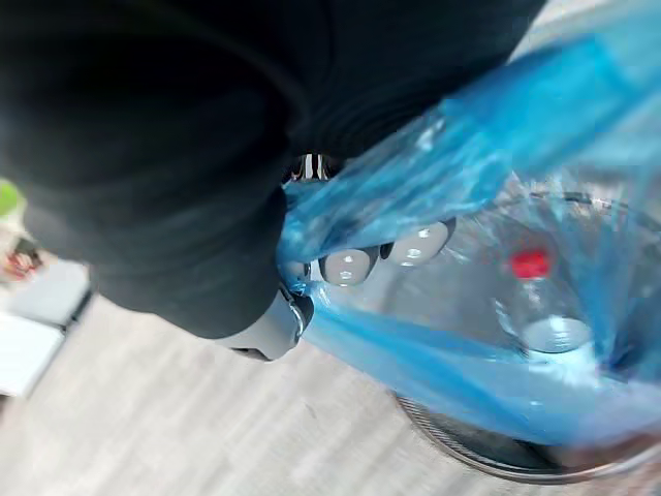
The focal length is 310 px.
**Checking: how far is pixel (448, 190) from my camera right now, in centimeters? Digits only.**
8.6

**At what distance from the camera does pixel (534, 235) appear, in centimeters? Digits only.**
19.3

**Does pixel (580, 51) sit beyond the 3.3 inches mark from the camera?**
Yes.

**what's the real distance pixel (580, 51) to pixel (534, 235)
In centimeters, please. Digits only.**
9.8

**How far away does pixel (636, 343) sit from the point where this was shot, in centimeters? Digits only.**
15.9

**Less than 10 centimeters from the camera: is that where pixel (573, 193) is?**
No.

